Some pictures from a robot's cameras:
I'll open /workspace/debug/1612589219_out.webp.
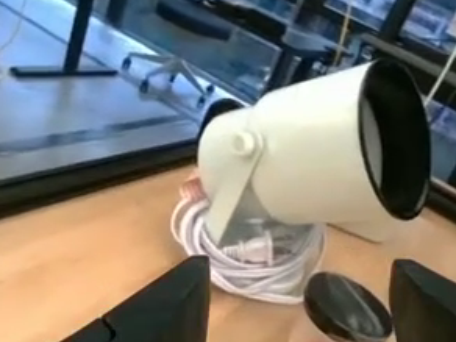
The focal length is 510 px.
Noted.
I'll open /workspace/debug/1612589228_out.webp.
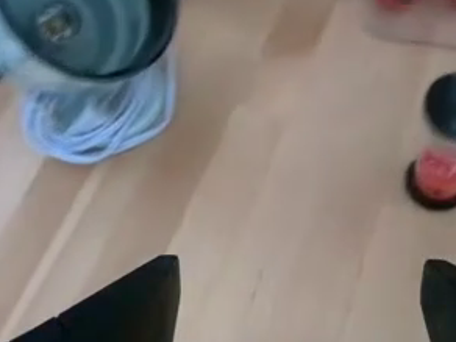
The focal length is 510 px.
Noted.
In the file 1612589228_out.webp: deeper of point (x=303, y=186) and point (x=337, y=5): Point (x=337, y=5)
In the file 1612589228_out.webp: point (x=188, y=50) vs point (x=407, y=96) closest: Point (x=407, y=96)
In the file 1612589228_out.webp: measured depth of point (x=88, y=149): 43 centimeters
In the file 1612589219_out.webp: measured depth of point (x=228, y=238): 38 centimeters
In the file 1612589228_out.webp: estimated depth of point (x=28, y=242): 41 centimeters
